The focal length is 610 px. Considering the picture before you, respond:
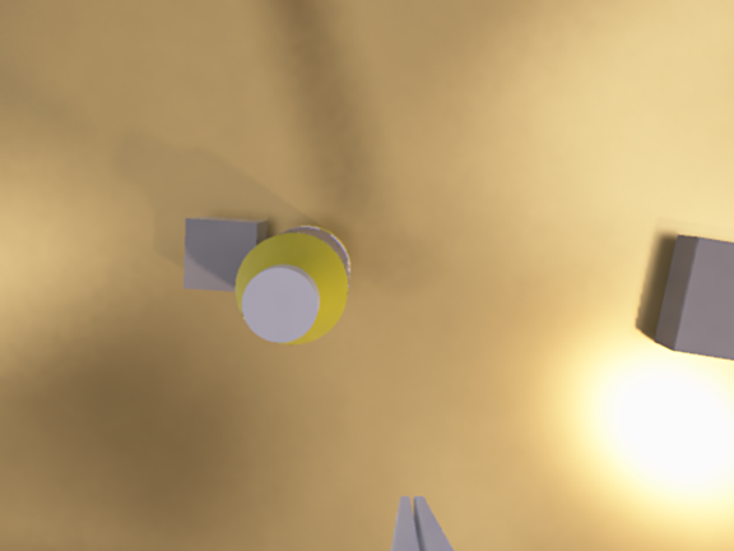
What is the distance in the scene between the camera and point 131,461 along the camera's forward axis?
1.290 feet

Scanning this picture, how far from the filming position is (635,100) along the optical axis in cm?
36.9

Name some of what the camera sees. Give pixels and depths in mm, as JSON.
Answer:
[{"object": "bottle", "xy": [289, 290], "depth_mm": 243}, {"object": "block", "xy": [218, 250], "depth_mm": 339}]

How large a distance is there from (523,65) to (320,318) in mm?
208

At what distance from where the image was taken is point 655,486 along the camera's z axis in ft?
1.311

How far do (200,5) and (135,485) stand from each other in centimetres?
29.8

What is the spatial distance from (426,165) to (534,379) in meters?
0.152

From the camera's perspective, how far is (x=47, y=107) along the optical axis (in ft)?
1.201

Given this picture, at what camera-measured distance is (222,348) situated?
38.5 centimetres

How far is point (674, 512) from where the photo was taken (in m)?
0.402

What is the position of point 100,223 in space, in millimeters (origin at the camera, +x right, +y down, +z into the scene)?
(-162, -31, 375)

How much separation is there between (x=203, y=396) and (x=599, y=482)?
262 mm

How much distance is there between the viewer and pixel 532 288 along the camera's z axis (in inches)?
15.07

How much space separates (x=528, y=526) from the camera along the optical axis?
1.319ft

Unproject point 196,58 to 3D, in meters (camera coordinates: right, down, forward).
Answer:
(-0.100, -0.128, 0.363)
